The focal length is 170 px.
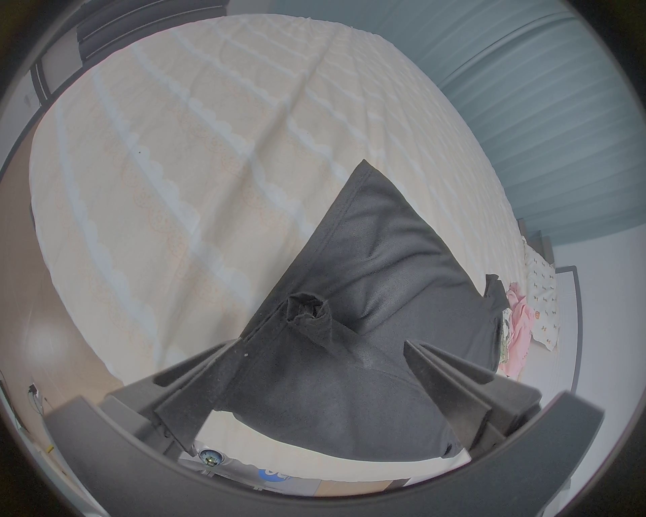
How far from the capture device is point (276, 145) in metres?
0.15

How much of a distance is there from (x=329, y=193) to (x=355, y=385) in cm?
19.2

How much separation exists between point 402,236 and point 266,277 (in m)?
0.16

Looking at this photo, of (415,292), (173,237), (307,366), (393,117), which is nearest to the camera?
(173,237)

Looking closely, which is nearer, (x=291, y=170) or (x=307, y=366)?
(x=307, y=366)

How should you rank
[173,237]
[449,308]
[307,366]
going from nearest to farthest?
[173,237] → [307,366] → [449,308]

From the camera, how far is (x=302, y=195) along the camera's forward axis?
0.518 feet

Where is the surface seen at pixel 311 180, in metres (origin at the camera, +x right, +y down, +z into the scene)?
(-0.011, -0.077, 0.164)

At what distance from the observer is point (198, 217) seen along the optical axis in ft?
0.39

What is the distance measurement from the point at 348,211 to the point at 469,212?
1.205 ft

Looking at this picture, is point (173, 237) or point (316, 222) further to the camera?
point (316, 222)

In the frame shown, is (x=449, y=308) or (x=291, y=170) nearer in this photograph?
(x=291, y=170)

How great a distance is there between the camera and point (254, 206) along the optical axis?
138 mm

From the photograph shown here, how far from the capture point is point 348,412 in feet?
0.45

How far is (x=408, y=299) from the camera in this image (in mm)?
188

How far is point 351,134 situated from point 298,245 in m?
0.17

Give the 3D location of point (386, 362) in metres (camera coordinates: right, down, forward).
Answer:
(0.068, 0.108, 0.161)

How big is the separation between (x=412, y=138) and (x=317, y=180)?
251 mm

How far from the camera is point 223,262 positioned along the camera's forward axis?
122 millimetres

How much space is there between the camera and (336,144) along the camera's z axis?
0.18m

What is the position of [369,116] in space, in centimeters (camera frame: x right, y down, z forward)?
(7.6, -22.5, 22.4)

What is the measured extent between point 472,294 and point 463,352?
11.6 cm

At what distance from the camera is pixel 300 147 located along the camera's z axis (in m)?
0.16
